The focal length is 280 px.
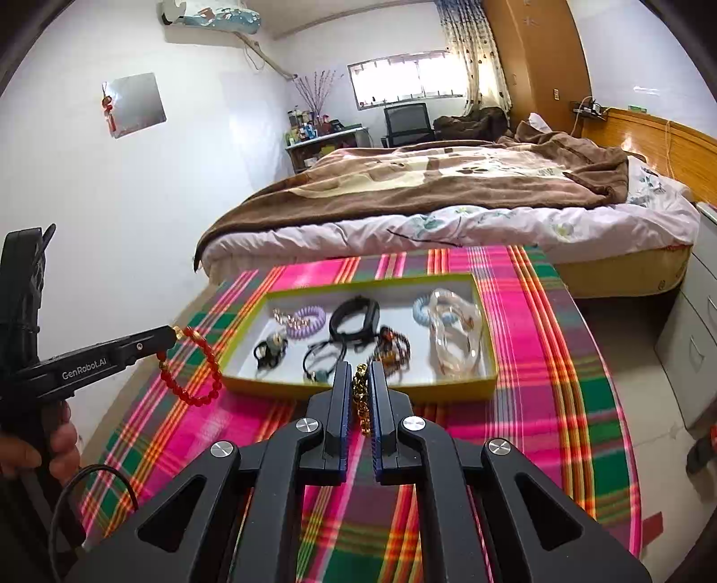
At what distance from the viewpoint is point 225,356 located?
0.289 meters

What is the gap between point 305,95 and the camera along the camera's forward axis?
7.622ft

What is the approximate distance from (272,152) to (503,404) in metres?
2.600

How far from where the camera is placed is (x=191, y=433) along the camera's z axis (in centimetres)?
24.1

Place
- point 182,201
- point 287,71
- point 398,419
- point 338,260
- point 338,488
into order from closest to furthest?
1. point 398,419
2. point 338,488
3. point 338,260
4. point 182,201
5. point 287,71

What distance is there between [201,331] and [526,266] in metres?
0.512

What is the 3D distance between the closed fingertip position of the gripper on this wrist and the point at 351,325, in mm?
199

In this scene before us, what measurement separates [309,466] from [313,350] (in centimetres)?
23.0

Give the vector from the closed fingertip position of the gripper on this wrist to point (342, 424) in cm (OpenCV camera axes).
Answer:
(-0.5, 0.1, -5.0)

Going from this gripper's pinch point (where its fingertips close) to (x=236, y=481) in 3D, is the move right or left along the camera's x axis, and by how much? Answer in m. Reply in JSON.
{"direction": "left", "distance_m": 0.034}

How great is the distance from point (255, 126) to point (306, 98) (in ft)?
2.831

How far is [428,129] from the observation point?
2.228 meters

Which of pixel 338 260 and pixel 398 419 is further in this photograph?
pixel 338 260

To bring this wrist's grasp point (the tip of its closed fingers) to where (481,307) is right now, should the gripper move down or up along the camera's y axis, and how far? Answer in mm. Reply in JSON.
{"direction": "up", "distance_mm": 30}

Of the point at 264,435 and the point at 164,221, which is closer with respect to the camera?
the point at 264,435

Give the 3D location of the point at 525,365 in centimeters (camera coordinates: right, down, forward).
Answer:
(16.2, 6.2, 22.3)

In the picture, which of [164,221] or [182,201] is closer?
[164,221]

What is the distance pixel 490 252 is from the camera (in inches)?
15.25

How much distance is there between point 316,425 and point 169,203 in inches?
67.05

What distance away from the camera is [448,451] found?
65mm

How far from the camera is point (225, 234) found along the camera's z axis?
83.2cm

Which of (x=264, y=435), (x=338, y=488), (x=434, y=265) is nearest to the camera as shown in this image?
(x=338, y=488)

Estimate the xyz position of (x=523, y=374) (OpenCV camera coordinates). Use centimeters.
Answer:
(15.6, 6.8, 21.7)

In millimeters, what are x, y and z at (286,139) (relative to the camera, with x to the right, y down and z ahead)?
(-695, -1613, 2349)

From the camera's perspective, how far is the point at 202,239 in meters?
0.882

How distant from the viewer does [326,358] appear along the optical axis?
29.4 cm

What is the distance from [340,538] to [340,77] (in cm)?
321.6
